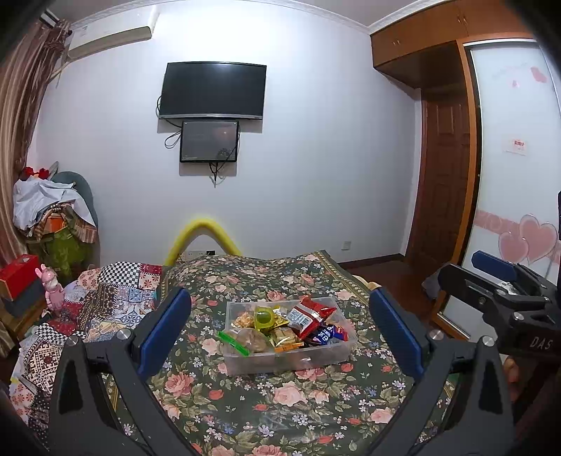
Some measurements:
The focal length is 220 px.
Prompt: Now determine: pixel (255,127) or the floral bedcover at (280,403), which is farther from the camera?
Options: pixel (255,127) | the floral bedcover at (280,403)
Response: pixel (255,127)

Prompt: Which is farther out, pixel (441,257) or pixel (108,261)?
Options: pixel (108,261) | pixel (441,257)
Response: pixel (441,257)

Prompt: Determine whether pixel (392,182) is located at a distance greater than 4 m from the camera.
Options: Yes | No
Response: No

Prompt: How far from pixel (198,400) is the floral bedcover at (280,403)?
Options: 0.26 m | 0.15 m | 0.08 m
Response: 0.15 m

Prompt: What's the camera's distance to pixel (379,60)?
Options: 0.97 m | 1.42 m
Response: 1.42 m

Prompt: Depth estimate for pixel (198,400), please.
Options: 0.27 m | 0.19 m
Response: 0.27 m

Prompt: What's the camera depth reading for pixel (443,236)?
Options: 3.06 m | 0.93 m | 1.68 m | 5.57 m
Response: 1.68 m

